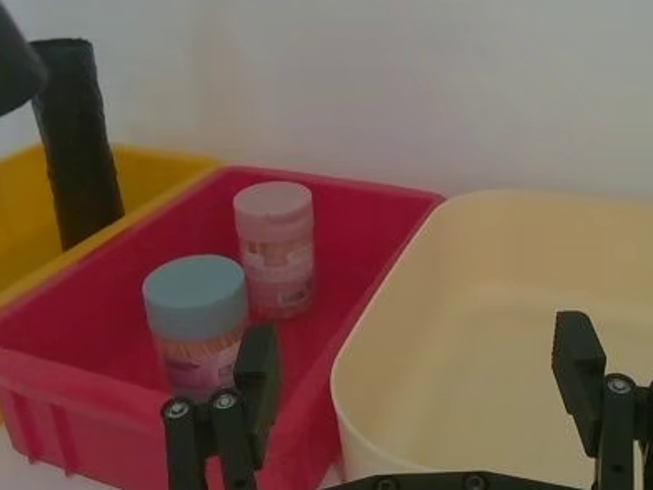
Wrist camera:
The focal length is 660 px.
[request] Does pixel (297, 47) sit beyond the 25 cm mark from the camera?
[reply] Yes.
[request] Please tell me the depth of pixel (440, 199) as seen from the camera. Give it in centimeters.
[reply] 43.3 cm.
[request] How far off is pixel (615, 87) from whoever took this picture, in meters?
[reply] 0.417 m.
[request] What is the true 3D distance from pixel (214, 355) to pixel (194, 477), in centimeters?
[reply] 18.5 cm.
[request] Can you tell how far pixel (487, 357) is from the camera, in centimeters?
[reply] 39.6 cm.
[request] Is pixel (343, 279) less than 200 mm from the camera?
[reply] No.
